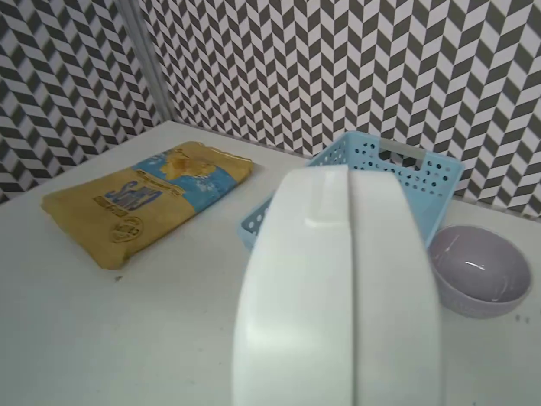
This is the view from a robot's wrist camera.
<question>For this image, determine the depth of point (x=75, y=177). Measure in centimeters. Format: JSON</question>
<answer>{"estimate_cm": 67.4}</answer>
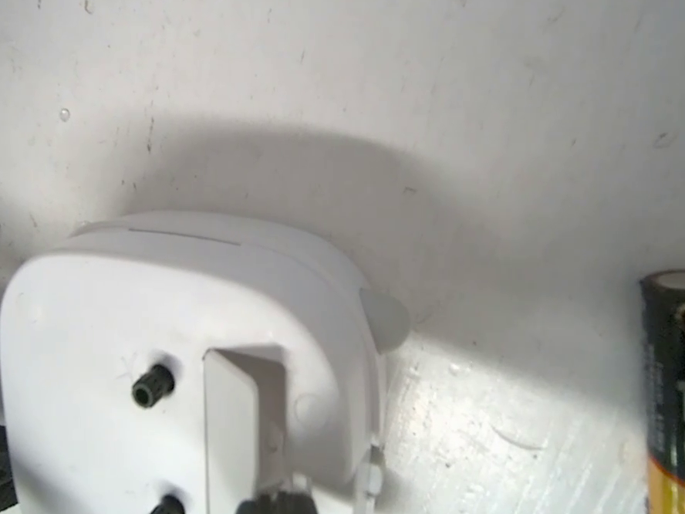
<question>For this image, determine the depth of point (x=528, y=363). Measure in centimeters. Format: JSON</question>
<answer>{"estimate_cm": 12.9}</answer>
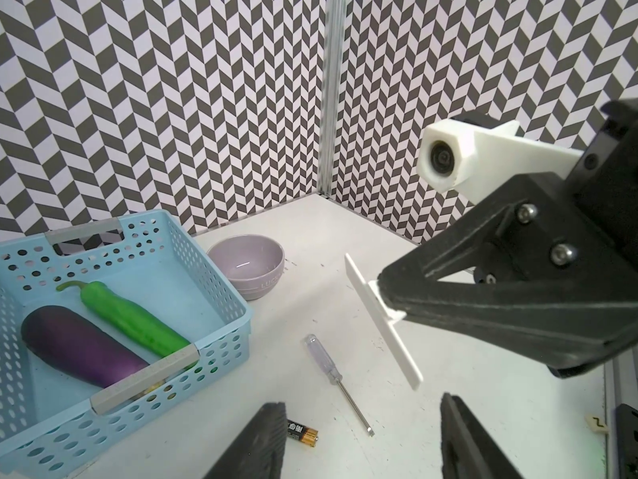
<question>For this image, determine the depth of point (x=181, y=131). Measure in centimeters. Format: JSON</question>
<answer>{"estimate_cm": 50.9}</answer>
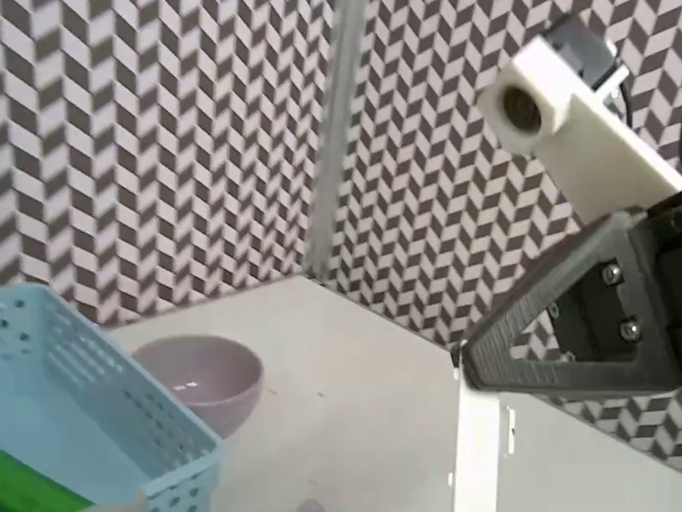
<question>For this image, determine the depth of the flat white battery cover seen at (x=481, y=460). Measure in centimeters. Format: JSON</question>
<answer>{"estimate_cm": 18.6}</answer>
